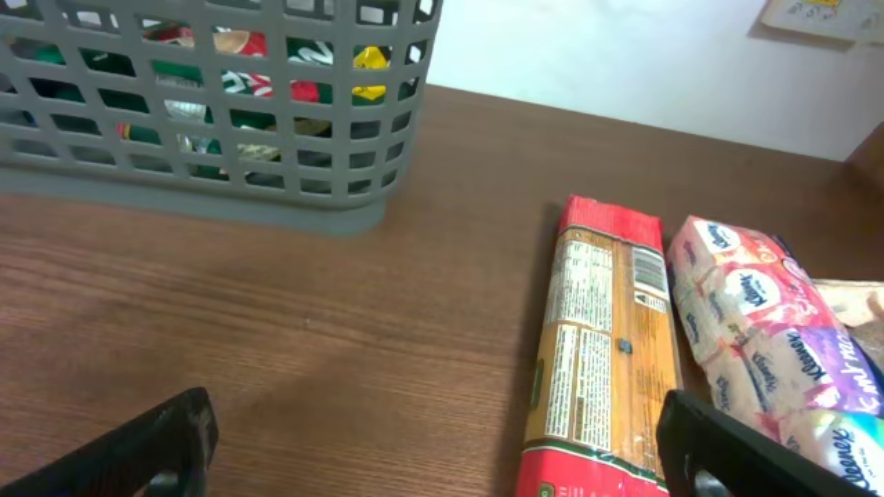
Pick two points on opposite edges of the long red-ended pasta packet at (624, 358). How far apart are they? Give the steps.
Actual size ~ 8.5 cm
Edge pixels: (538, 345), (677, 367)
Size in the image = sqrt((677 - 538)**2 + (367 - 345)**2) = 141 px
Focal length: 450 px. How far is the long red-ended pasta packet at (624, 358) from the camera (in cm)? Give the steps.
Depth = focal length * actual size / size in the image = 450 * 8.5 / 141 = 27.1 cm
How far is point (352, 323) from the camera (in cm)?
28.5
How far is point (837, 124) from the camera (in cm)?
57.9
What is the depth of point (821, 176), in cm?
56.7
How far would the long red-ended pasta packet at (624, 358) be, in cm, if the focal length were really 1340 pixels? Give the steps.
Depth = focal length * actual size / size in the image = 1340 * 8.5 / 141 = 80.8 cm
